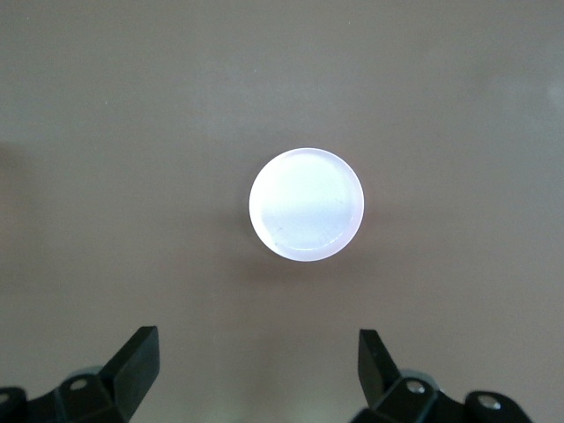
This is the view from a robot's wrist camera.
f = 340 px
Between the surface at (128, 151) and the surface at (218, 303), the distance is 0.298 m.
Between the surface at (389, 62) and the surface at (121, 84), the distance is 0.421 m.
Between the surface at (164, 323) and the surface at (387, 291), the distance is 0.400 m.
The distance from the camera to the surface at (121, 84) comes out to 0.531 m.
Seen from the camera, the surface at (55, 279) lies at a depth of 0.588 m.
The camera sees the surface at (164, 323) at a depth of 0.605 m.
